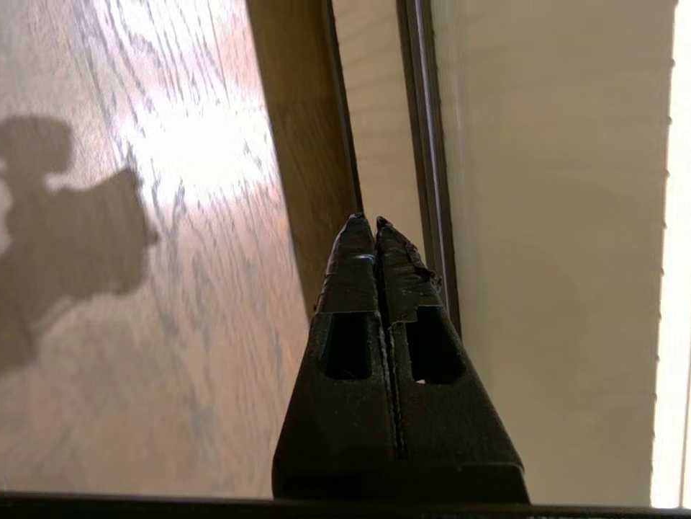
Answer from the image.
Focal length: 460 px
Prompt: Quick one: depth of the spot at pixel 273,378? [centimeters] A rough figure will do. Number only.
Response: 62

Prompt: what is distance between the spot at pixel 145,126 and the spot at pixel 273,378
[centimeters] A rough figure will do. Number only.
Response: 35

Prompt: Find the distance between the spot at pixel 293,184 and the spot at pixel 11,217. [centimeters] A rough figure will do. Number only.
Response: 31

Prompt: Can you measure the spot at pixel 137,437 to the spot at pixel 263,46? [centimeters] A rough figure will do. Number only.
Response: 49

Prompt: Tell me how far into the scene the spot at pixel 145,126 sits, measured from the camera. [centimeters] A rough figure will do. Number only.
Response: 51

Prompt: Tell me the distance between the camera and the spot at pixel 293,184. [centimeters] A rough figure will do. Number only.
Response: 59

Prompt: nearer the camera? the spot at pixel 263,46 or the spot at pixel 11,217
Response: spot at pixel 11,217

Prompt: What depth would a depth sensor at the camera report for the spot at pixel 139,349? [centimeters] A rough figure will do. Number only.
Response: 54

